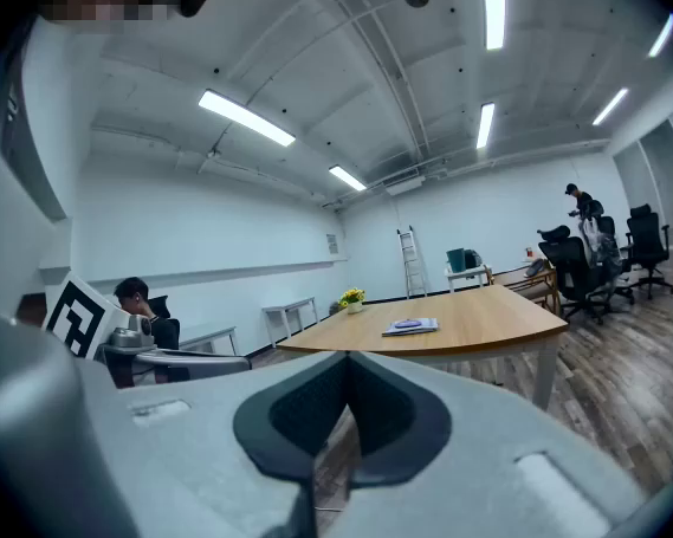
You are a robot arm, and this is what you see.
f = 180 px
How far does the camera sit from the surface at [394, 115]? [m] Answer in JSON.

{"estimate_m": 2.34}

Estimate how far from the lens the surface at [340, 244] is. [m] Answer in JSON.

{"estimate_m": 5.08}

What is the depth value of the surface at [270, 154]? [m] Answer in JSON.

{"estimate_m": 2.64}

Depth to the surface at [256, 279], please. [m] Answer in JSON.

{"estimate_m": 2.91}

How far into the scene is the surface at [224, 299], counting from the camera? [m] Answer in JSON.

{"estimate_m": 2.41}

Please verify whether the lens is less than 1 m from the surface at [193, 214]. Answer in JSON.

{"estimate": false}

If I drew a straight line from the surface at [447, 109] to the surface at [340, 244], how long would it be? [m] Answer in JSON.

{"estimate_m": 4.12}

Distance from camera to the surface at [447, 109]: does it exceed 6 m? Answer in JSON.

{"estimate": false}

